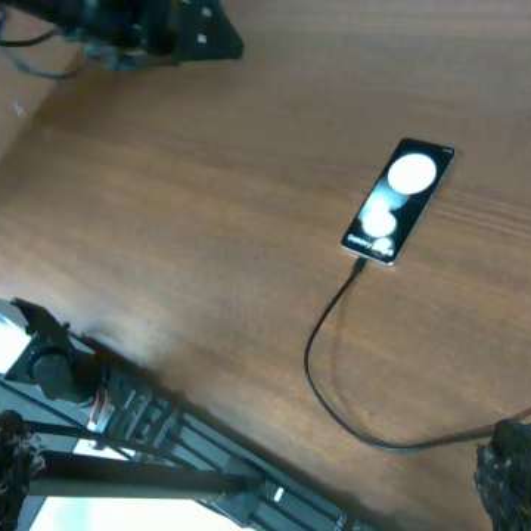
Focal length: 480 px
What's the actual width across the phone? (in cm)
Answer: 6.9
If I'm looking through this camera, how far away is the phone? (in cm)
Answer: 58.5
